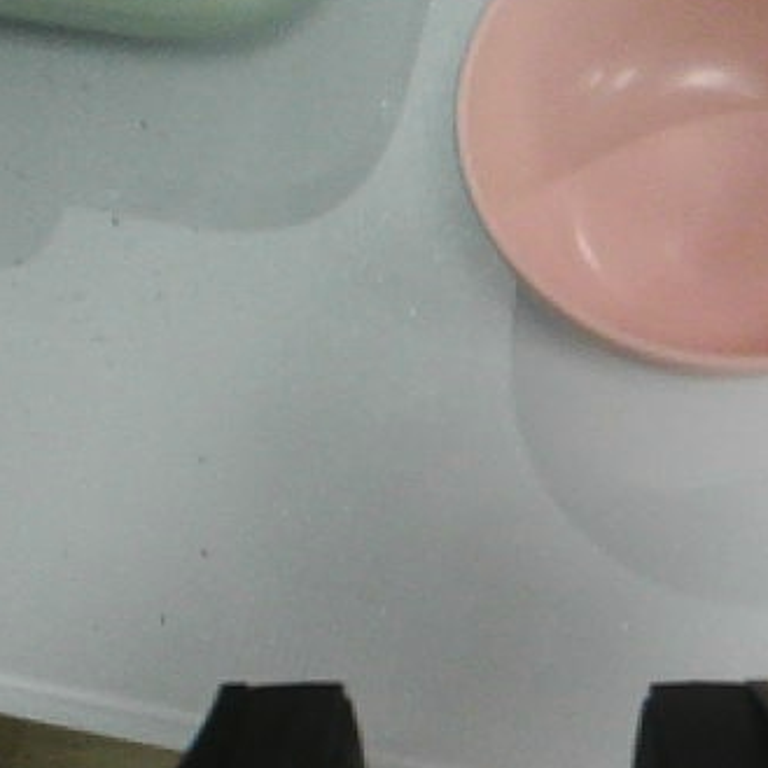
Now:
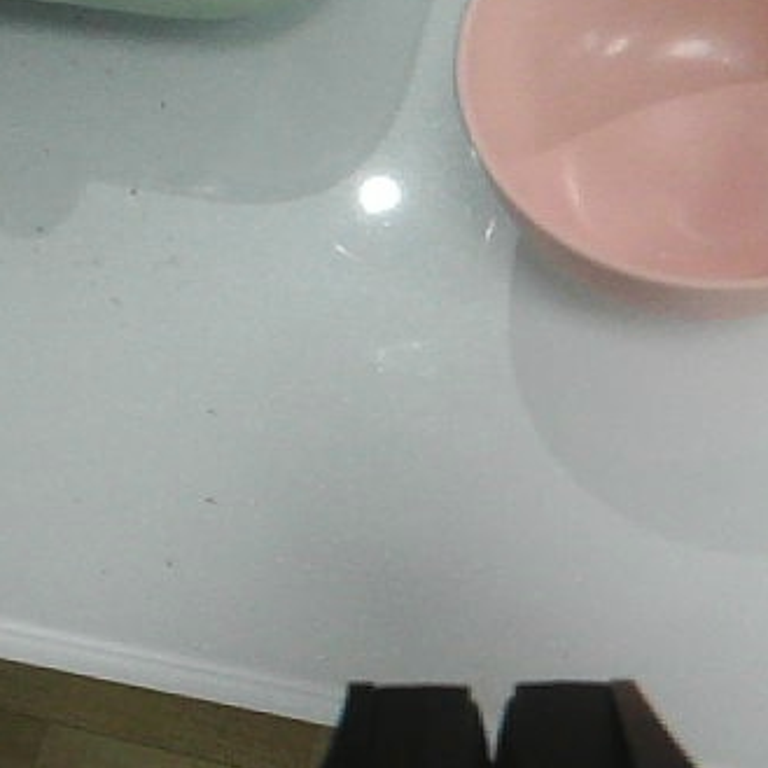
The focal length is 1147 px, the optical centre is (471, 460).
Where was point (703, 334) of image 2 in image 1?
[710, 380]
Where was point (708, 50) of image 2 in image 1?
[720, 79]
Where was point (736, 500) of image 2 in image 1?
[740, 559]
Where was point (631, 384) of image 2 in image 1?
[634, 433]
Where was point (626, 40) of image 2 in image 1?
[633, 73]
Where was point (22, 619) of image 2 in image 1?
[13, 680]
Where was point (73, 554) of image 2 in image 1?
[63, 611]
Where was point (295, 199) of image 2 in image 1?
[285, 228]
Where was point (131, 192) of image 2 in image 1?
[113, 219]
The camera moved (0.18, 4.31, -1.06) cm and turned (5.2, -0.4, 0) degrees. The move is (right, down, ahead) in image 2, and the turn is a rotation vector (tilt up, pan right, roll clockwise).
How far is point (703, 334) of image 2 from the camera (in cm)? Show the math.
Same point in image 1: (710, 380)
Lens distortion: small
With the camera's turn undone = (710, 380) rotated by (-5.2, 0.4, 0) degrees = (718, 484)
Disparity in y = 484 - 334 = 150 px
Pixels from centre = 484 - 460 = 24 px
Depth = (focal length * move down - pixels from centre * move ahead) / disparity = (1147 * 4.31 - 24 * (-1.06)) / 150 = (4943.57 - (-25.44)) / 150 = 4969.01 / 150 = 33.1 cm
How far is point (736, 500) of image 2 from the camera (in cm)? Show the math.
Same point in image 1: (740, 559)
Lens distortion: small
With the camera's turn undone = (740, 559) rotated by (-5.2, 0.4, 0) degrees = (752, 665)
Disparity in y = 665 - 500 = 165 px
Pixels from centre = 665 - 460 = 205 px
Depth = (focal length * move down - pixels from centre * move ahead) / disparity = (1147 * 4.31 - 205 * (-1.06)) / 165 = (4943.57 - (-217.3)) / 165 = 5160.87 / 165 = 31.3 cm
